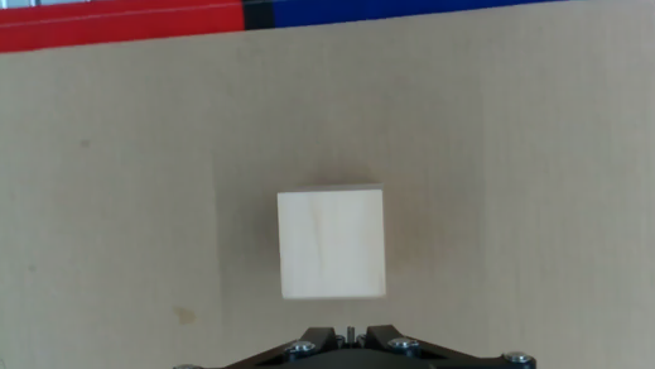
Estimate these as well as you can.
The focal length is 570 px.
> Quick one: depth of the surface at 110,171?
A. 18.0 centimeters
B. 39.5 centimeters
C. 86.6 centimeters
B
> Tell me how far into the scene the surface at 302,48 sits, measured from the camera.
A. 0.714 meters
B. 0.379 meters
B
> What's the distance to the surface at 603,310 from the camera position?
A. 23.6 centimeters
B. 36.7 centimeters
B
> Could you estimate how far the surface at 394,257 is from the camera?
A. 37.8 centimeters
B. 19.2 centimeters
A
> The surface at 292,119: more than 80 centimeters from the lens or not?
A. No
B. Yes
A
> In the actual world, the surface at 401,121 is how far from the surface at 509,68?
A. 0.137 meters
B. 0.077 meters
B
